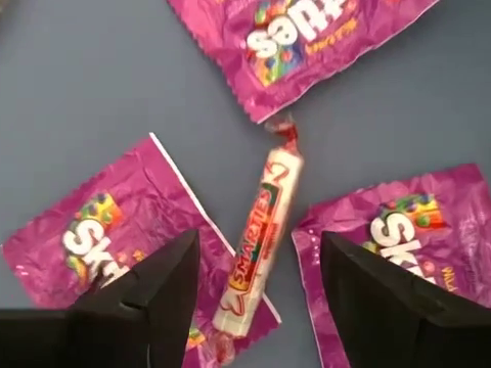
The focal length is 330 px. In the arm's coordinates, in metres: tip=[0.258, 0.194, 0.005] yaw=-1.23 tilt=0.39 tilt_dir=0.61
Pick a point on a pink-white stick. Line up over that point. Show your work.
Pink-white stick: pixel (258, 243)
Going straight down, the gripper lands at: (264, 241)
Gap right in the picture: about -0.002 m
Gap up in the picture: about 0.000 m
Picture right, in the arm's axes = (cos(yaw), sin(yaw)) = (cos(-1.23), sin(-1.23)) = (0.334, -0.942)
Picture up, in the arm's axes = (-sin(yaw), cos(yaw)) = (0.942, 0.334)
Move = gap right * picture right + gap up * picture up = -0.002 * (0.334, -0.942) + 0.000 * (0.942, 0.334) = (-0.001, 0.002) m
Target = tip + move = (0.258, 0.194) + (-0.001, 0.002) = (0.257, 0.196) m
Distance to move = sqrt((-0.001)^2 + 0.002^2) = 0.002 m
Lined up to begin with (within 0.02 m)? 0.002 < 0.02, so yes
